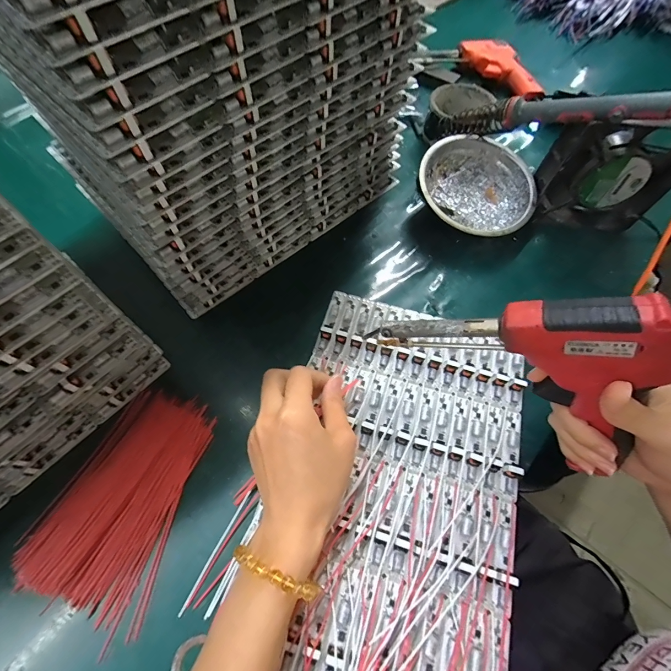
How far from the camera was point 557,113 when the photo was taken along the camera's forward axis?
330 mm

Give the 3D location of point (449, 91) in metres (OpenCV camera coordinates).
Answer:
(0.159, -0.339, 0.476)

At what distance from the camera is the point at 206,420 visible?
0.303m

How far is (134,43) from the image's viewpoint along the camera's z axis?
171 mm

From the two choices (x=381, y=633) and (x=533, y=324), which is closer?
(x=533, y=324)

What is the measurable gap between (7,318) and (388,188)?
39.6cm

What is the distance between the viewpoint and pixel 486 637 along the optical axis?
0.776ft

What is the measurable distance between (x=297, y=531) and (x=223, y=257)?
9.30 inches

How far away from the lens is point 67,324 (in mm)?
218

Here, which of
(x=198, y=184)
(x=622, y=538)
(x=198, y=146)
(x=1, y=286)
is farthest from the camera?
(x=622, y=538)

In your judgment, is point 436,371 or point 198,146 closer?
point 198,146

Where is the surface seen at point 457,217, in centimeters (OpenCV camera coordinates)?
(13.8, -13.3, 38.7)

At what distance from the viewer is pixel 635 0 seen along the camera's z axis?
71.8 cm

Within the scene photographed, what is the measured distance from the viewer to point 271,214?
331 millimetres

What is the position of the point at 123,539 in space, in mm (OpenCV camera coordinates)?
(-160, 153, 259)

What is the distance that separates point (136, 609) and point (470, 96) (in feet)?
2.166

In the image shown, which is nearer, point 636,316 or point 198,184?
point 636,316

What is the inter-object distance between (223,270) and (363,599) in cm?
29.5

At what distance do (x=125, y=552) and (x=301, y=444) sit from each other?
0.166 metres

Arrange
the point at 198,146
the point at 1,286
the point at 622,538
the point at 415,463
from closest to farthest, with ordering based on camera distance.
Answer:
1. the point at 1,286
2. the point at 198,146
3. the point at 415,463
4. the point at 622,538

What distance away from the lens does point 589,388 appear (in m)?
0.218

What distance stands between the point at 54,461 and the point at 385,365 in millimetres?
293

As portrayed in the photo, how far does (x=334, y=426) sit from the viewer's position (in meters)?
0.248
